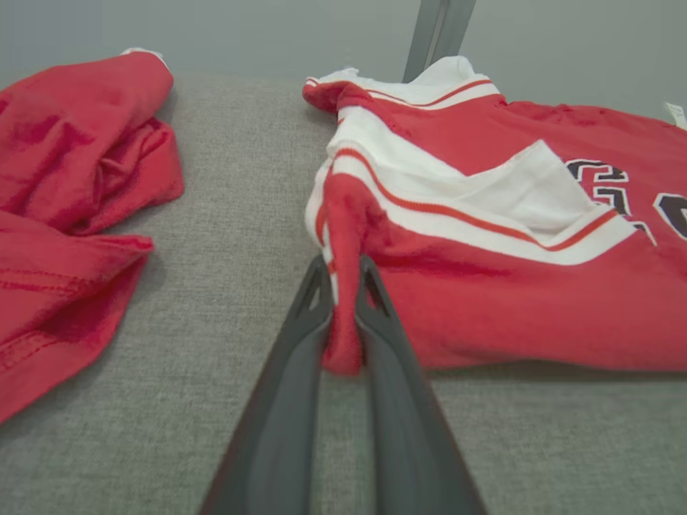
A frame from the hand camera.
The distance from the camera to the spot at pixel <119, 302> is 12.6 cm.
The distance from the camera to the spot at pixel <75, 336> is 11.3 cm.
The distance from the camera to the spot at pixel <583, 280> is 14.7 cm.
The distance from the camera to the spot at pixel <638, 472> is 11.7 cm.
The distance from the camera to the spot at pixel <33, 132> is 13.5 cm.
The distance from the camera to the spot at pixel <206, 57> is 53.8 cm.
